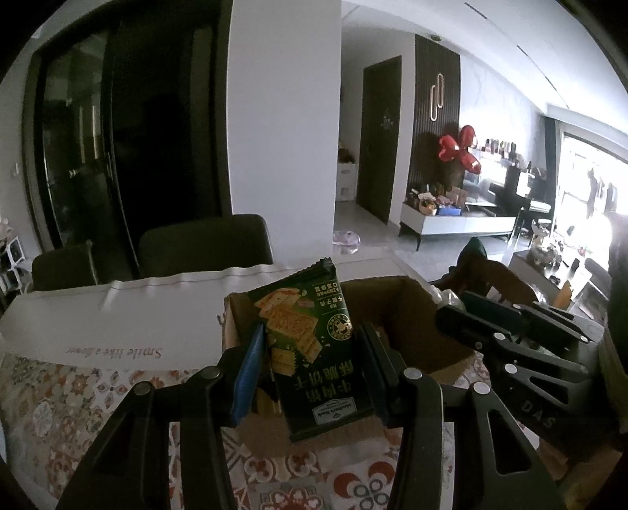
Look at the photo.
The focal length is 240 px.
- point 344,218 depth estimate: 3.00 meters
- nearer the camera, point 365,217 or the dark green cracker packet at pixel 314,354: The dark green cracker packet at pixel 314,354
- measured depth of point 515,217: 2.49 meters
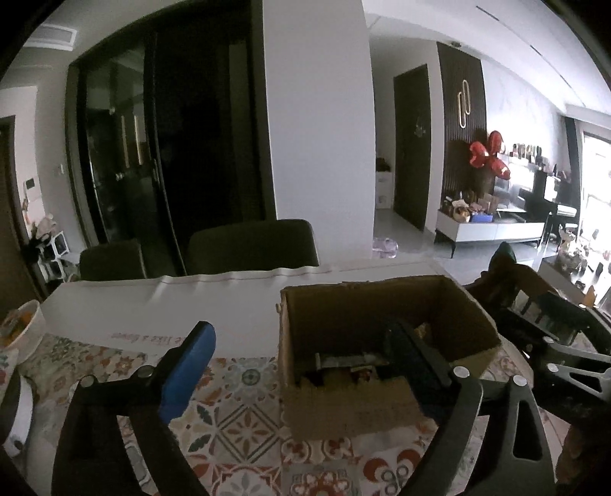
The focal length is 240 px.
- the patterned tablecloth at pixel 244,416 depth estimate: 0.27 meters
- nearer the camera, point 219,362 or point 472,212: Point 219,362
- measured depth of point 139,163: 1.18 meters
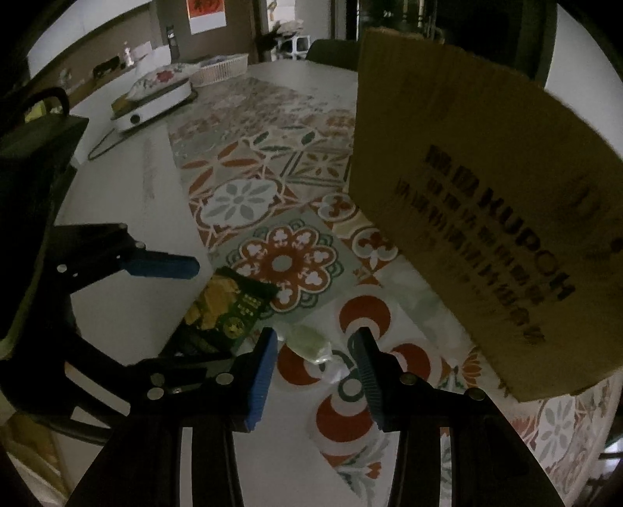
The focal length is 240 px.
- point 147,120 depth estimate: 0.40 meters
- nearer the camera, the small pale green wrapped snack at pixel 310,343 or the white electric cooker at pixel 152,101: The small pale green wrapped snack
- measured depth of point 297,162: 0.25 meters
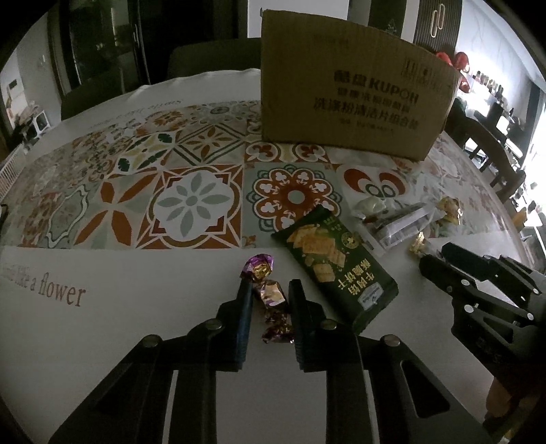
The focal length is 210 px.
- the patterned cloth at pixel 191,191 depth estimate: 0.18 meters
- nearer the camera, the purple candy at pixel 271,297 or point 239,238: The purple candy at pixel 271,297
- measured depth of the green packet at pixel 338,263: 0.13 meters
